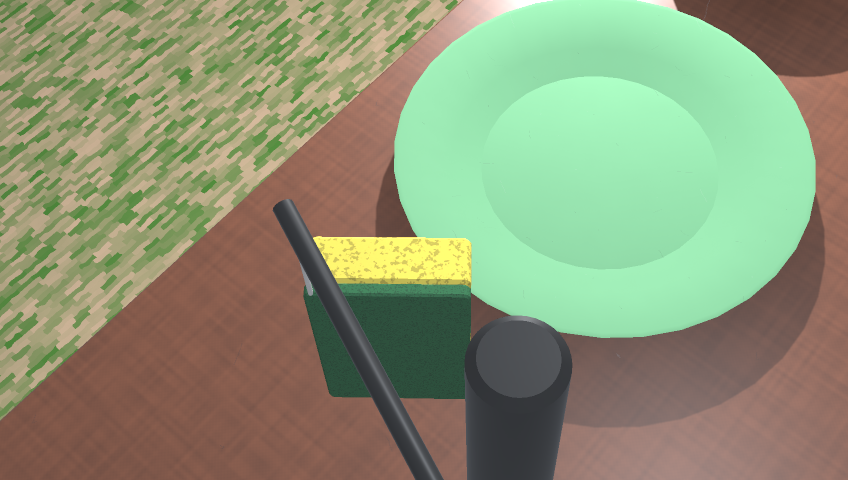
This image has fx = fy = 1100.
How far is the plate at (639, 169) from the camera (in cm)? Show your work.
Physical span ≈ 25.6 cm
Edges: (394, 169), (814, 169)
Apparent span = 814 - 394 = 420 px
Distance from the camera = focal length × physical span / apparent span = 1100 × 25.6 / 420 = 67.0 cm
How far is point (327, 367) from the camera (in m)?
0.520
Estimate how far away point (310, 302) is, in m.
0.465
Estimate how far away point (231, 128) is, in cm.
175.3
